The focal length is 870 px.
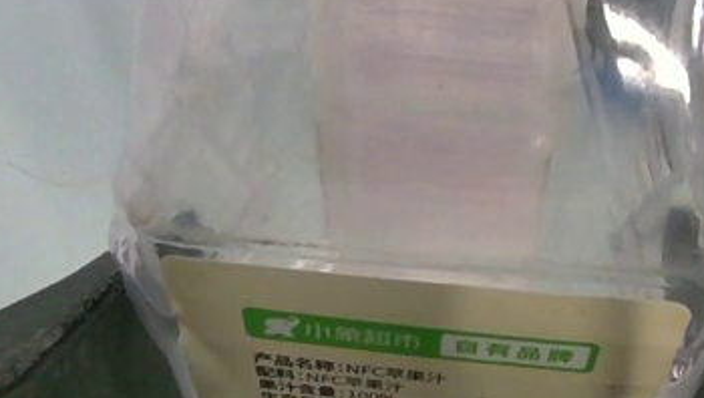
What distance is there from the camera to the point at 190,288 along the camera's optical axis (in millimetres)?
91

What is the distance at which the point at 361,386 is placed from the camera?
0.324ft

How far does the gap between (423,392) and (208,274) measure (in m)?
0.028

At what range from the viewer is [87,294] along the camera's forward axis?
10.7 centimetres

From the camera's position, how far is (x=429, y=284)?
83 mm

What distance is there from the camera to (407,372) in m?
0.095

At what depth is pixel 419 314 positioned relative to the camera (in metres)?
0.087

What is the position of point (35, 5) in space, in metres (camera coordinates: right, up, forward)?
(-0.156, 0.098, 0.444)

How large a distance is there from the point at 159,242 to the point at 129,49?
360 millimetres

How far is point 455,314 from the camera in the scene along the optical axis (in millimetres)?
86

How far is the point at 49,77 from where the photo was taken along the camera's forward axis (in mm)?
433

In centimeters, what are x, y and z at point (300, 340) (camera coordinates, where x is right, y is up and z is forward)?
(-0.5, -1.5, 9.3)

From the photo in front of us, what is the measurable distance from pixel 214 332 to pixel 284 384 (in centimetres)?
1.1

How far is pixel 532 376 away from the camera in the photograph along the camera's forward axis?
92 millimetres

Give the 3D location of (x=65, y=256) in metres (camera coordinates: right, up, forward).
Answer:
(-0.127, -0.025, 0.409)
